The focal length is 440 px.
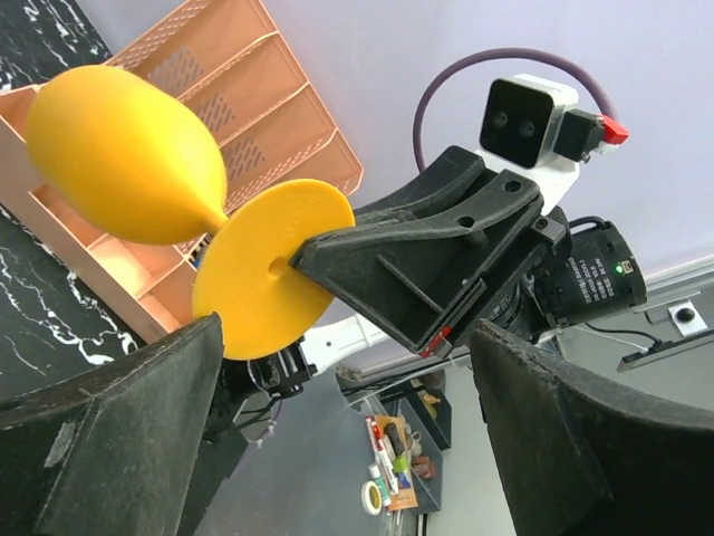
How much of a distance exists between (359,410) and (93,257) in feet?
2.154

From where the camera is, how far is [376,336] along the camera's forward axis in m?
0.595

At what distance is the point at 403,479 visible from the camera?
3.331 feet

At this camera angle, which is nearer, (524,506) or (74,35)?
(524,506)

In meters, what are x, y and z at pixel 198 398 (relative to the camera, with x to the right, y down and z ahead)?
(-0.044, 0.037, 0.126)

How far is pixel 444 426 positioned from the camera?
2.872 m

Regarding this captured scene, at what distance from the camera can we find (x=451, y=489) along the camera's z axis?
100.72 inches

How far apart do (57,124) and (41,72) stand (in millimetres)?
521

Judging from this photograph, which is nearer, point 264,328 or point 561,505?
point 561,505

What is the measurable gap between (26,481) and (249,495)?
623 mm

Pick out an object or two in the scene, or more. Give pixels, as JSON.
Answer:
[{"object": "wine glass", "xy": [123, 151]}]

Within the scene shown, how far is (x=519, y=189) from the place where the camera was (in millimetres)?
210

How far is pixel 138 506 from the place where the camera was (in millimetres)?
92

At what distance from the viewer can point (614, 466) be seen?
0.066 metres

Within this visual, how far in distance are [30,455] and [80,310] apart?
513mm

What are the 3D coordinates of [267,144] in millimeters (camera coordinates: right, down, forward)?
(-132, -204, 707)

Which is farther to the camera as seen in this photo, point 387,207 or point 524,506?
point 387,207

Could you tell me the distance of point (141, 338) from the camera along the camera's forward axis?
556mm
